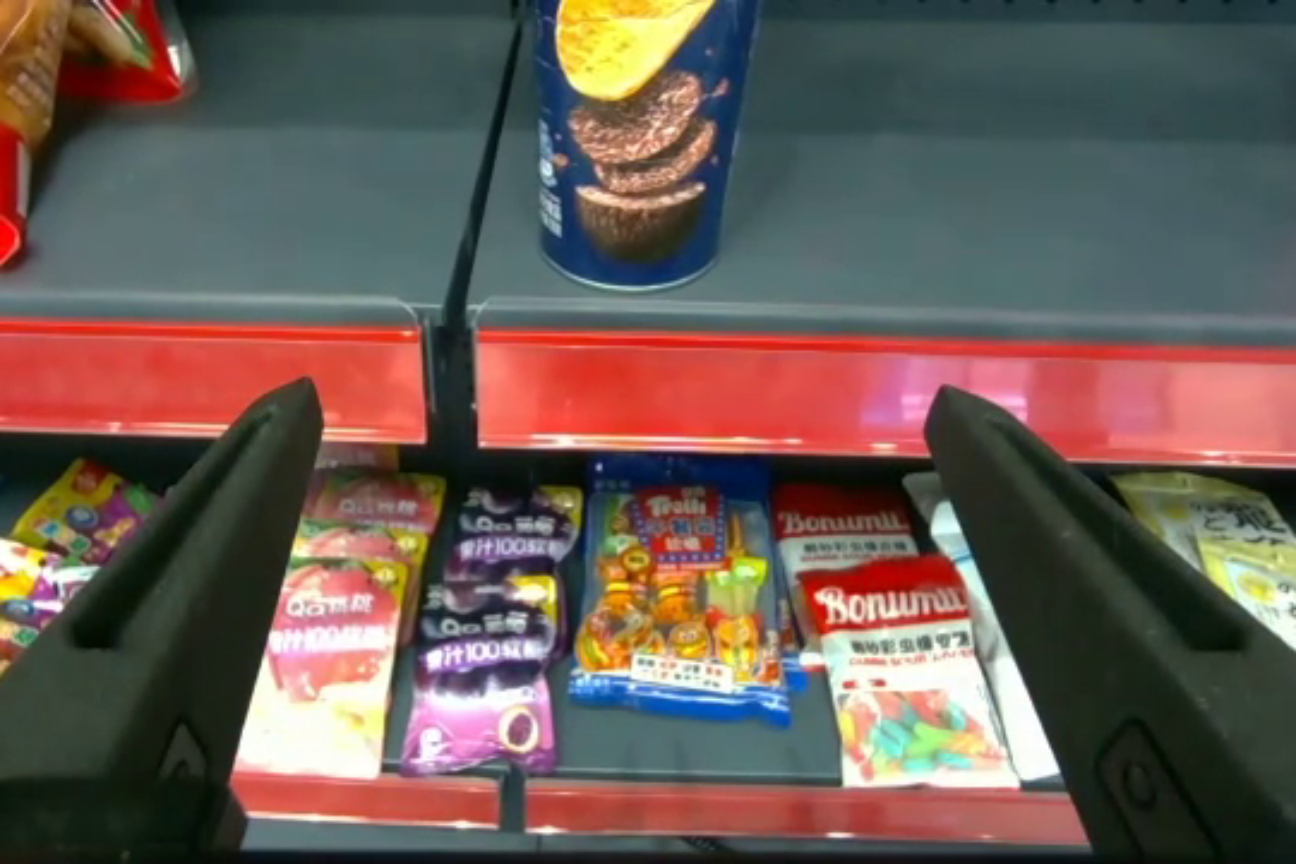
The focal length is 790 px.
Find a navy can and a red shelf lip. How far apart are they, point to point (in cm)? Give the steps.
Navy can: pixel (637, 58), depth ≈ 21.6 cm
Red shelf lip: pixel (579, 387), depth ≈ 26.1 cm
Gap in the image plane ≈ 8.9 cm
Depth gap = 26.1 - 21.6 = 4.5 cm
Total distance = sqrt(gap in the image plane^2 + depth gap^2) = sqrt(8.9^2 + 4.5^2) = 10.0 cm
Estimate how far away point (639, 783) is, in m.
0.56
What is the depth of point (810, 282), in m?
0.27
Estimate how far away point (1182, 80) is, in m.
0.40
